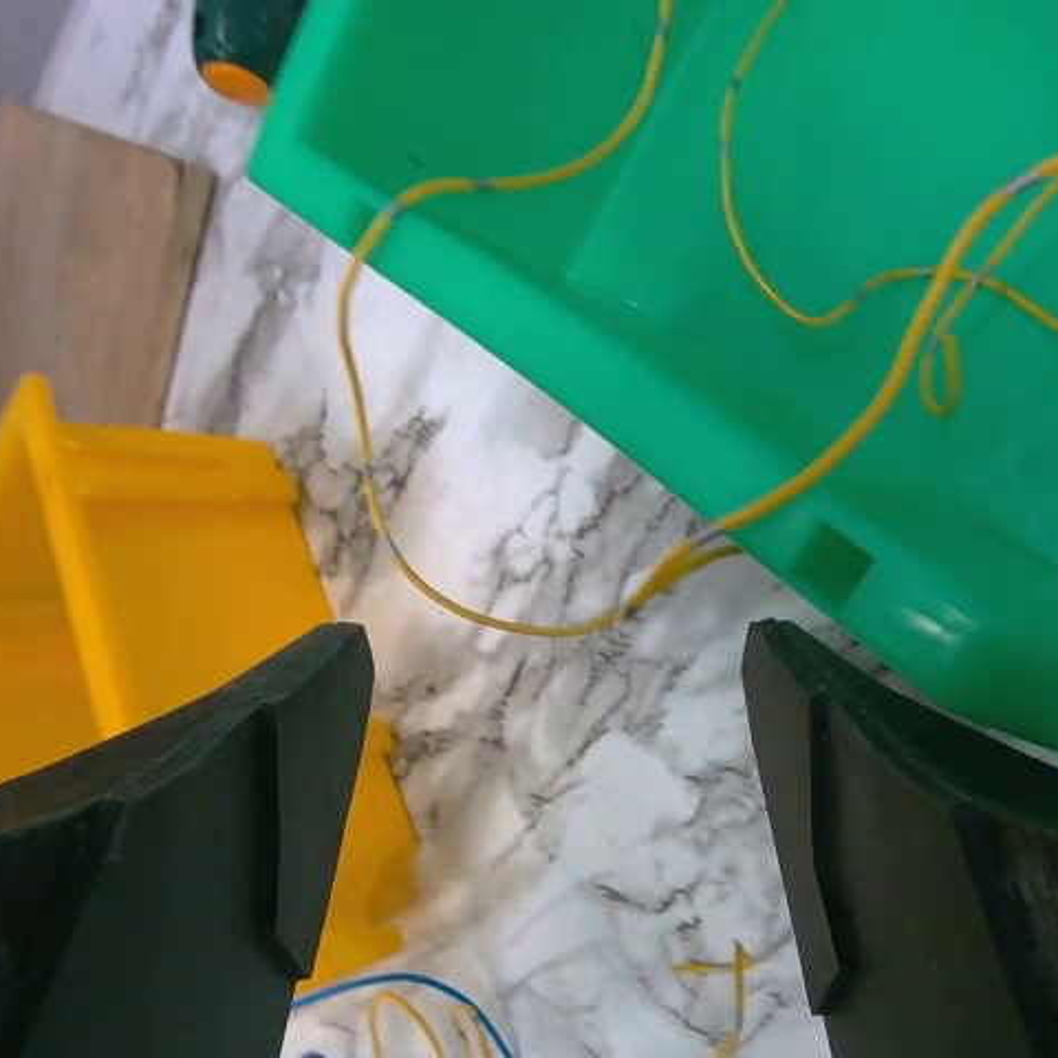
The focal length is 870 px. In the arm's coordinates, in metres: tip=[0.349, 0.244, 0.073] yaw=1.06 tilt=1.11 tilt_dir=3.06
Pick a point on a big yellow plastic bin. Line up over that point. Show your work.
Big yellow plastic bin: at (111, 571)
Spot straight below the gripper: (724, 636)
Error right in the picture ~ -0.136 m
Error up in the picture ~ 0.016 m
Picture right, in the arm's axes = (cos(yaw), sin(yaw)) = (cos(1.06), sin(1.06)) = (0.489, 0.872)
Picture up, in the arm's axes = (-sin(yaw), cos(yaw)) = (-0.872, 0.489)
Move = error right * picture right + error up * picture up = -0.136 * (0.489, 0.872) + 0.016 * (-0.872, 0.489) = (-0.080, -0.111) m
Target = tip + move = (0.349, 0.244) + (-0.080, -0.111) = (0.269, 0.133) m
Distance to move = sqrt((-0.080)**2 + (-0.111)**2) = 0.137 m
Already lined up (within 0.02 m)? 0.137 >= 0.02, so no
